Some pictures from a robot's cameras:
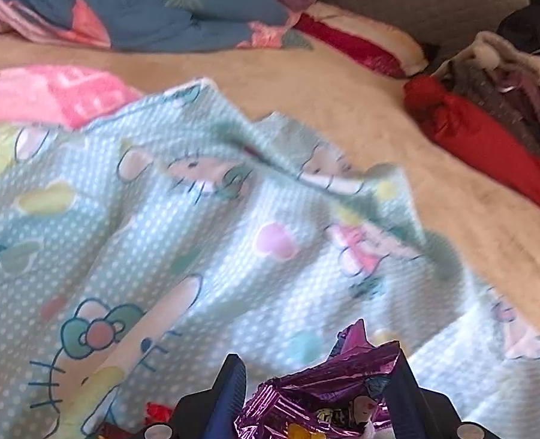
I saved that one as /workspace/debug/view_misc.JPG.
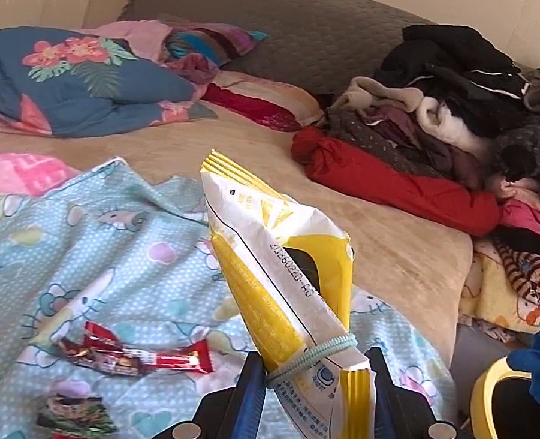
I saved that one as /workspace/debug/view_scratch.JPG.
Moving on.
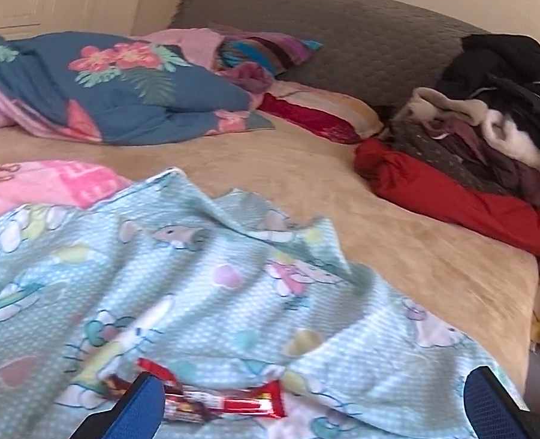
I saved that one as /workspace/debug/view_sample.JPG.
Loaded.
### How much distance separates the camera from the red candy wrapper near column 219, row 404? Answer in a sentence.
From the viewpoint of this photo, the red candy wrapper near column 219, row 404 is 23.0 cm away.

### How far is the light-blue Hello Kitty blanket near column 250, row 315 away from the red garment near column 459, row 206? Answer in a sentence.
The distance separating the light-blue Hello Kitty blanket near column 250, row 315 and the red garment near column 459, row 206 is roughly 57.7 cm.

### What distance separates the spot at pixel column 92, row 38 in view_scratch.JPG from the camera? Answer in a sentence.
The distance between the lens and the spot at pixel column 92, row 38 in view_scratch.JPG is 79.3 cm.

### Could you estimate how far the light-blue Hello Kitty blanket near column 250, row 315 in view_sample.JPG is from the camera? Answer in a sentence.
The light-blue Hello Kitty blanket near column 250, row 315 in view_sample.JPG lies at roughly 32.4 cm from the camera.

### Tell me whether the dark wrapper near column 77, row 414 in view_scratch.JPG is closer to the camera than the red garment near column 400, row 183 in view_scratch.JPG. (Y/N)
Y

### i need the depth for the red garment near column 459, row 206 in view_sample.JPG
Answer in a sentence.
The distance from the camera to the red garment near column 459, row 206 in view_sample.JPG is 70.7 cm.

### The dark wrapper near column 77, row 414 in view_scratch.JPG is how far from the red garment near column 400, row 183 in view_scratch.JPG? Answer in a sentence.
The red garment near column 400, row 183 in view_scratch.JPG and the dark wrapper near column 77, row 414 in view_scratch.JPG sit about 77.3 cm from each other.

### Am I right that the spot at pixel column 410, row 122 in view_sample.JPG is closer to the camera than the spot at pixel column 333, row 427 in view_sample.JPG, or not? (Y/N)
N

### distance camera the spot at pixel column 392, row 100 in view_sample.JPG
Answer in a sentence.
Measured from the camera, the spot at pixel column 392, row 100 in view_sample.JPG is 135.6 cm away.

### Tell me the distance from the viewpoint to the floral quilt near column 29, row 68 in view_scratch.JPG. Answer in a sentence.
The distance between the lens and the floral quilt near column 29, row 68 in view_scratch.JPG is 67.0 cm.

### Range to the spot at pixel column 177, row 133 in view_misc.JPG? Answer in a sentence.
The estimated depth of the spot at pixel column 177, row 133 in view_misc.JPG from the camera is 33.1 cm.

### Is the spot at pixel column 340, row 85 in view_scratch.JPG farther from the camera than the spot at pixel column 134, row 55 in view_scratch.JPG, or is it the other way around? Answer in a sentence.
Comparing the spot at pixel column 134, row 55 in view_scratch.JPG and the spot at pixel column 340, row 85 in view_scratch.JPG, the more distant object is the spot at pixel column 340, row 85 in view_scratch.JPG.

